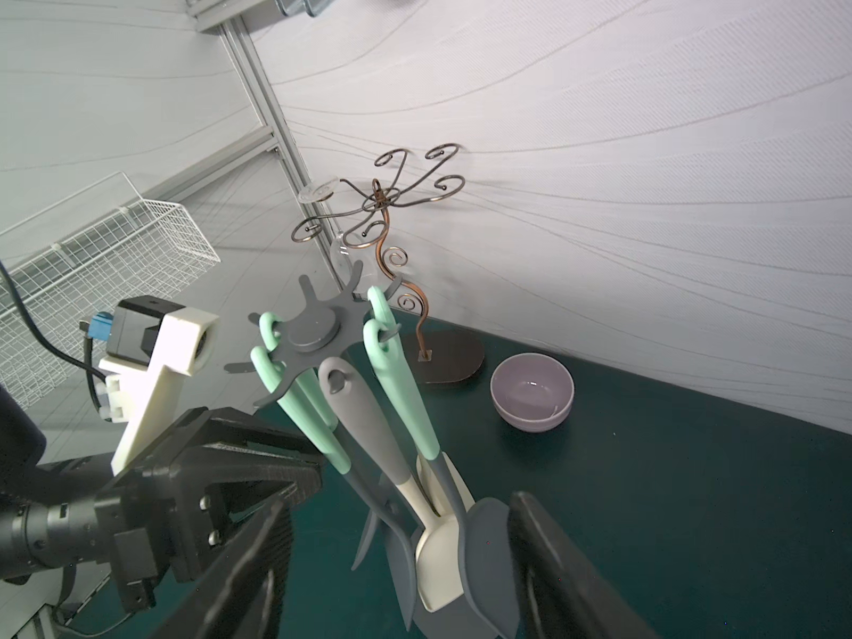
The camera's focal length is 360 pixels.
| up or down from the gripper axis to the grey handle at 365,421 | down |
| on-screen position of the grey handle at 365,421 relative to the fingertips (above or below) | above |
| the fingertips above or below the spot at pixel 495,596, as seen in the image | above |
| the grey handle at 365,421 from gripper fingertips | 10.0 cm |
